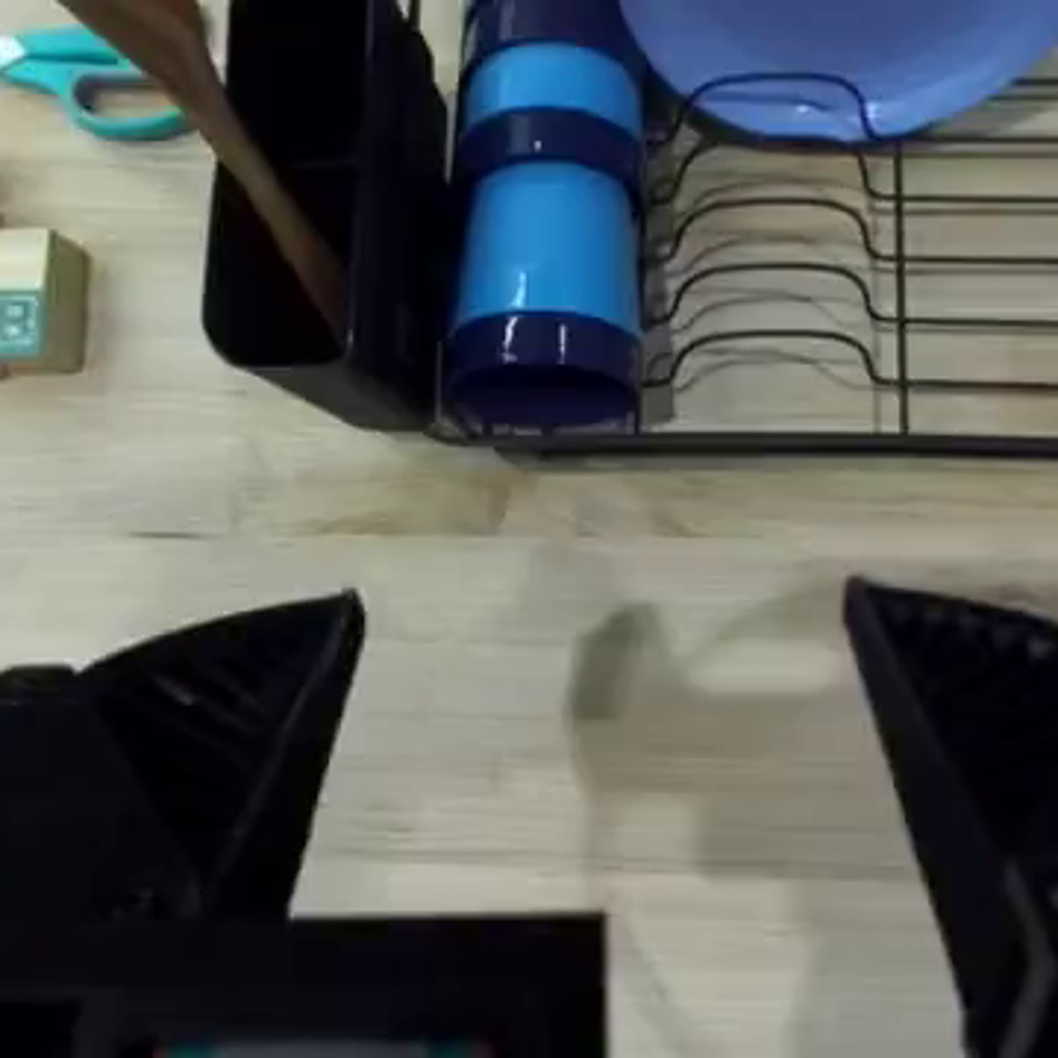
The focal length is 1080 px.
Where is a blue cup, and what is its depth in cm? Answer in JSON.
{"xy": [548, 318], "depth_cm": 37.6}
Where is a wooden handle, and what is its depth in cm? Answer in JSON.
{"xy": [180, 57], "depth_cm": 33.2}
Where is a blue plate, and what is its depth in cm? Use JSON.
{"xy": [924, 54], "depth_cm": 43.3}
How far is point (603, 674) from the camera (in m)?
0.446
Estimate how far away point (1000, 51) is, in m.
0.421
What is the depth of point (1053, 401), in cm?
44.6
